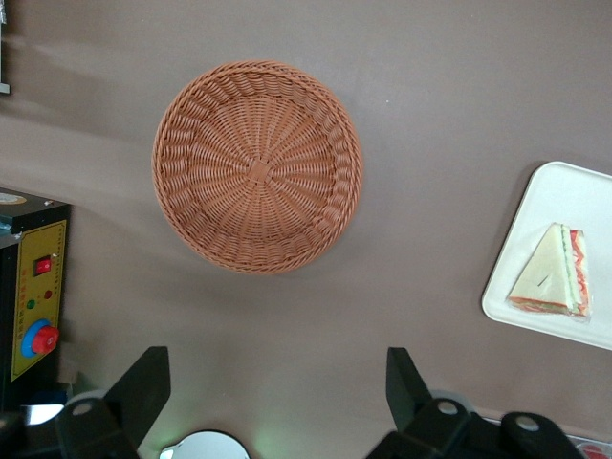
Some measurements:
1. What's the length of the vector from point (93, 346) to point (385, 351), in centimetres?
50.9 centimetres
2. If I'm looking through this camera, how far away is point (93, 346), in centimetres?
64.5 centimetres
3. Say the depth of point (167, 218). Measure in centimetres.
53.3 centimetres
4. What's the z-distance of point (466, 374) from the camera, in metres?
0.642 metres
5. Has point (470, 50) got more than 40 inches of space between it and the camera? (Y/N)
N
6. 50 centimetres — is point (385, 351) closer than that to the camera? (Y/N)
N
